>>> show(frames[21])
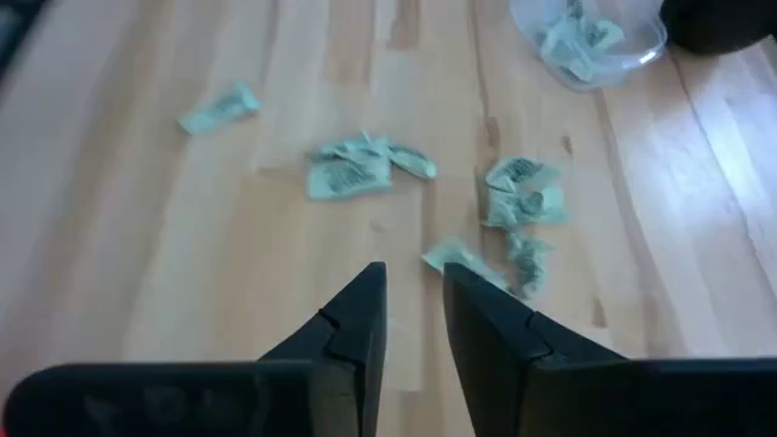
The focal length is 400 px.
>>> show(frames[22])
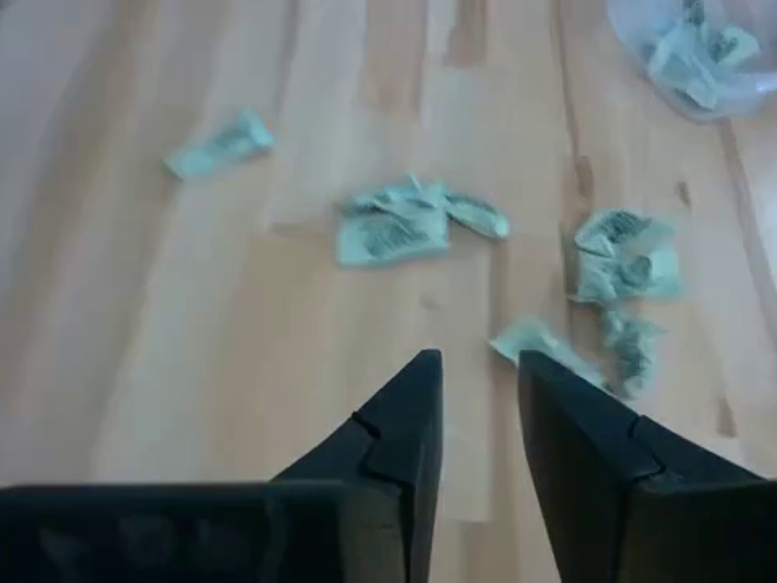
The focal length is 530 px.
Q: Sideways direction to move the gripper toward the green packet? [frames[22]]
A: left
